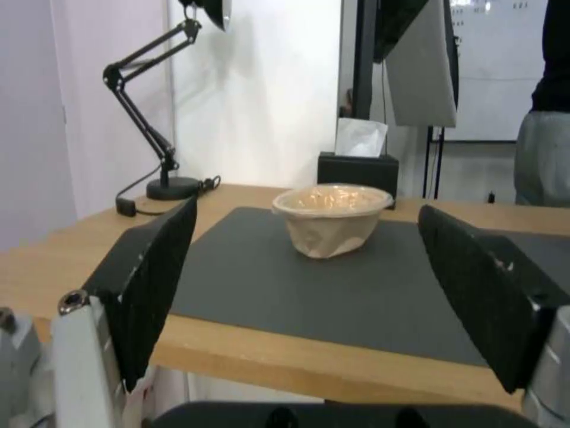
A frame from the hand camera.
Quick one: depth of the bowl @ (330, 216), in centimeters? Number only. 40.6
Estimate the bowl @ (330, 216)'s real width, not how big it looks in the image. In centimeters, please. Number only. 15.0
